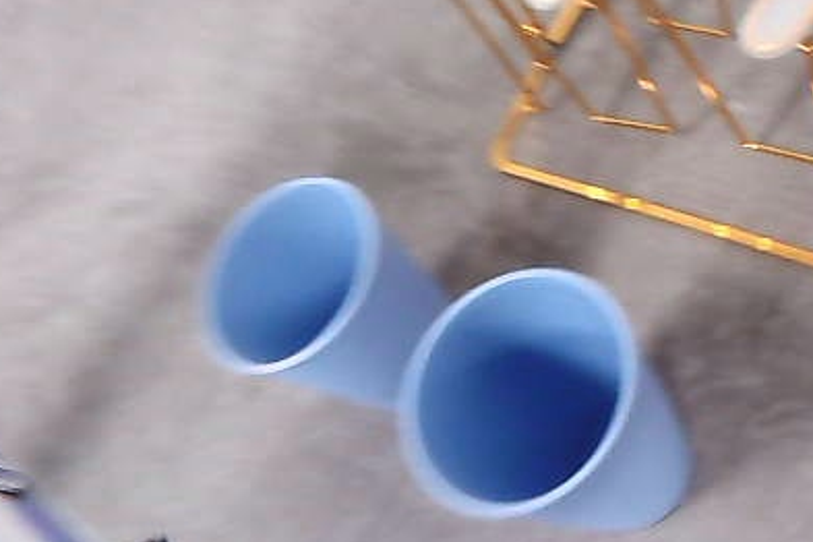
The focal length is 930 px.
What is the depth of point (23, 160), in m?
0.67
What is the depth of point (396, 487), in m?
0.44
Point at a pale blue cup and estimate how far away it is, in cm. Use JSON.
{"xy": [532, 410], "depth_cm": 37.9}
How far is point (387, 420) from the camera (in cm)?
45.5
